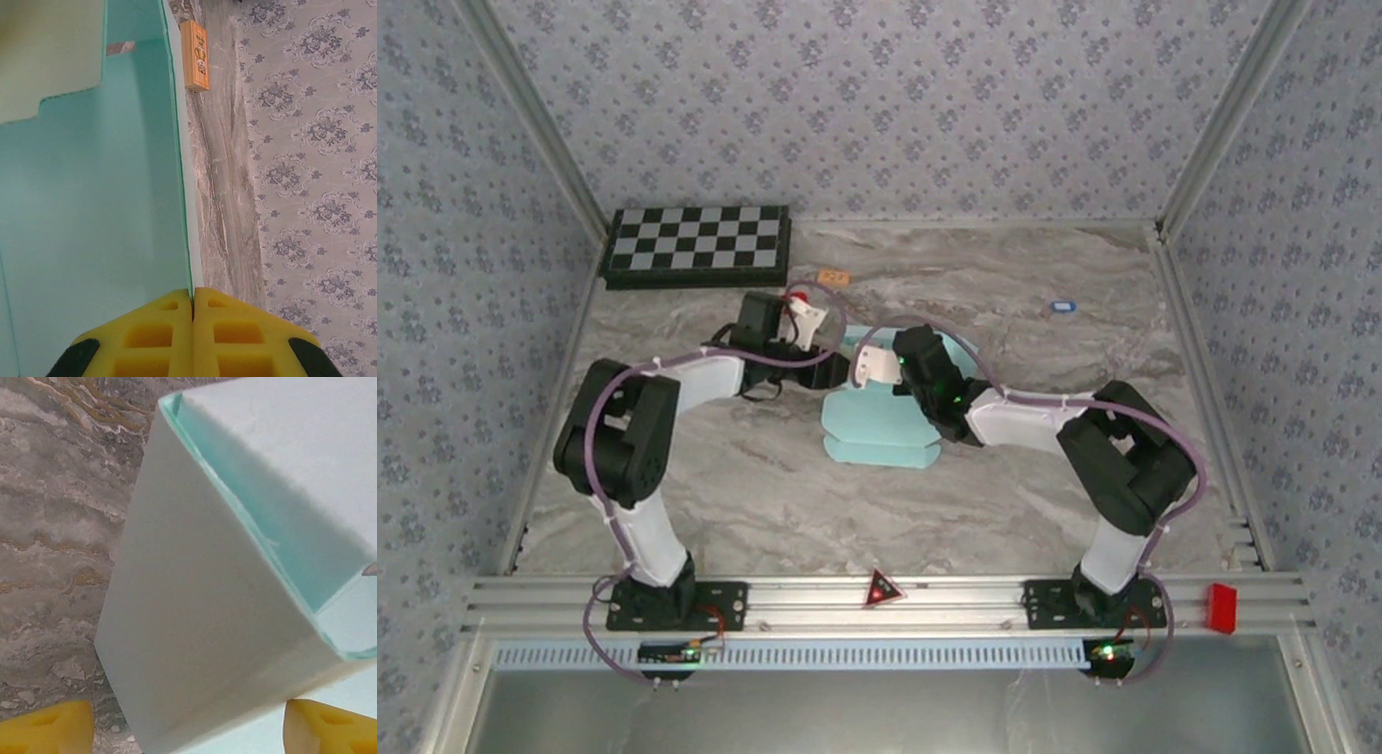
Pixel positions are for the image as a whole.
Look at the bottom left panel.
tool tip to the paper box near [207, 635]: 3.2 cm
